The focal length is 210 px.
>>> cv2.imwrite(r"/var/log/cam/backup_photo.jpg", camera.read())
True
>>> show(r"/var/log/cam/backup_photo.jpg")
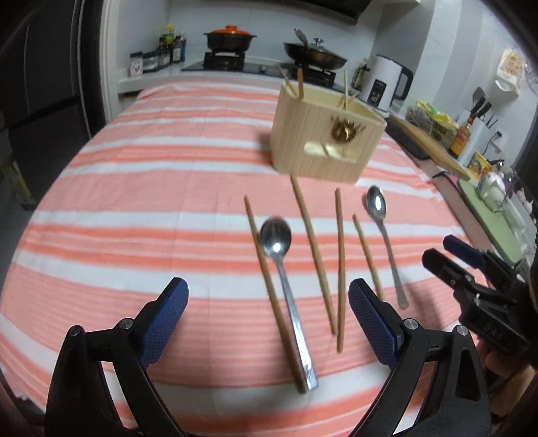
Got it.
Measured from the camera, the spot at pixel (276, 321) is seventeen centimetres away.
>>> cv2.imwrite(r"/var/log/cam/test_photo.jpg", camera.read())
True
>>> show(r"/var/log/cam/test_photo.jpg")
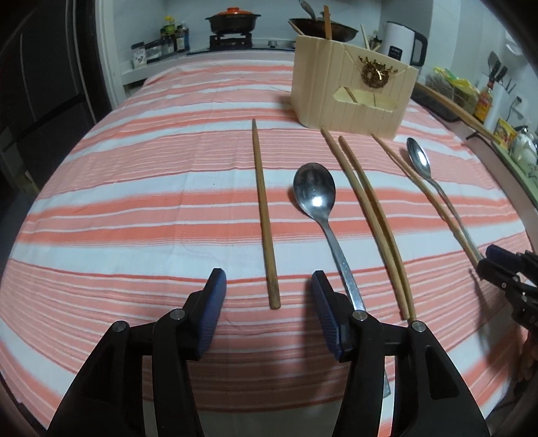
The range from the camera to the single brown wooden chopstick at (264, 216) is fifteen centimetres.
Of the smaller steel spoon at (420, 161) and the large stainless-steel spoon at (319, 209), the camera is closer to the large stainless-steel spoon.
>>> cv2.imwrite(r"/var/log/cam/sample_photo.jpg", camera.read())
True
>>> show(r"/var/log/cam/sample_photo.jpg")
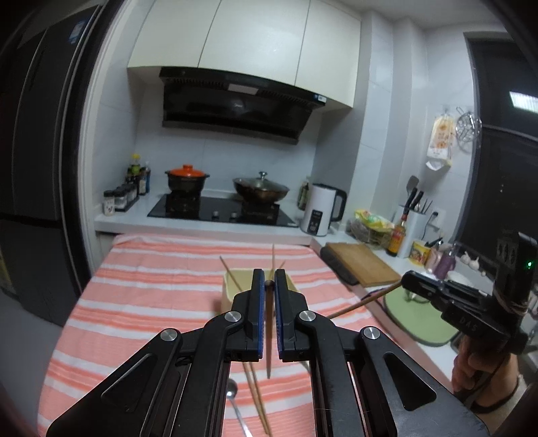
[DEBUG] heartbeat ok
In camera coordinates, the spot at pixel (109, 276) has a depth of forty-nine centimetres.
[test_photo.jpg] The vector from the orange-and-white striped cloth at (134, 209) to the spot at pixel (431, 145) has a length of forty-five centimetres.
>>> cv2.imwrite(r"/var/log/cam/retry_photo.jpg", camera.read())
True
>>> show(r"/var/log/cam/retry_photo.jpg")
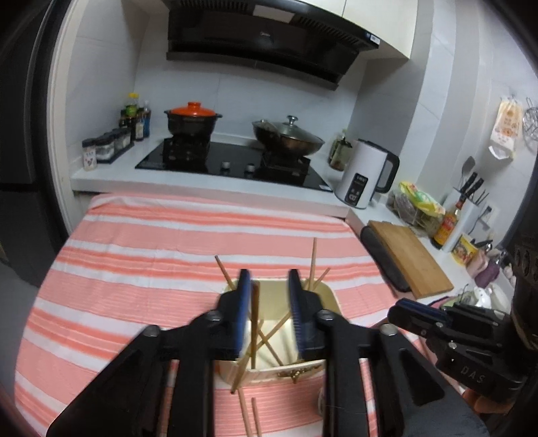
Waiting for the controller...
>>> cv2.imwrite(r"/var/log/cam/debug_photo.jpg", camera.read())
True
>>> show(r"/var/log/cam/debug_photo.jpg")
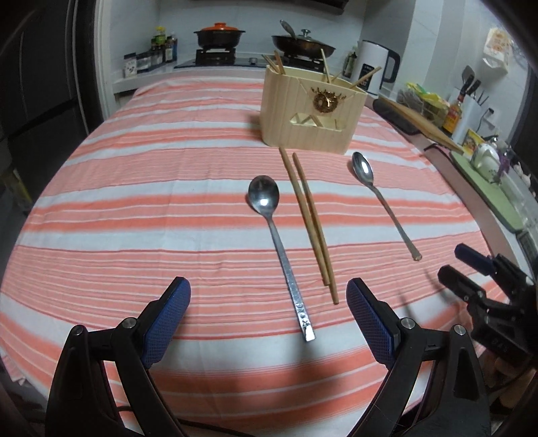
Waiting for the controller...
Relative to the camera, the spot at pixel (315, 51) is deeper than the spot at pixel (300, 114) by forty-two centimetres.
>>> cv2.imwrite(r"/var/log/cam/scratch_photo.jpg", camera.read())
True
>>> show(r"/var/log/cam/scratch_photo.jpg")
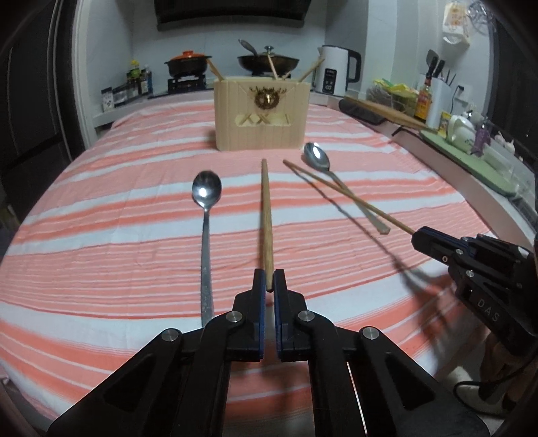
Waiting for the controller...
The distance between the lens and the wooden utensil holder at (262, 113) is thirty centimetres.
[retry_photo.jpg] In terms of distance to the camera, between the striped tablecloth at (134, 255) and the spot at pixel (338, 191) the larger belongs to the spot at pixel (338, 191).
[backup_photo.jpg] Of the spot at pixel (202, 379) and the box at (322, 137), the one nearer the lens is the spot at pixel (202, 379).
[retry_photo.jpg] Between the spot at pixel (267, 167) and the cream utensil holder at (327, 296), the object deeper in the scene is the spot at pixel (267, 167).
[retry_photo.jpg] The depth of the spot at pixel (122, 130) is sixty-eight centimetres.
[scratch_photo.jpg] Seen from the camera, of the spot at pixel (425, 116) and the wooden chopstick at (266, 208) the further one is the spot at pixel (425, 116).
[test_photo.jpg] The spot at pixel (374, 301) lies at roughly twelve centimetres from the camera.
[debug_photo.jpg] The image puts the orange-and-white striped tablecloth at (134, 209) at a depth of twenty-one centimetres.
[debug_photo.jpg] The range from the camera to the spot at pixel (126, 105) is forty-six centimetres.
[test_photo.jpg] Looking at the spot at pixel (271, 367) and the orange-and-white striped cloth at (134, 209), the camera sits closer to the spot at pixel (271, 367).
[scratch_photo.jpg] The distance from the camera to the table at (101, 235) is eighteen centimetres.
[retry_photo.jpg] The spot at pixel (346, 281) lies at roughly forty-eight centimetres from the camera.
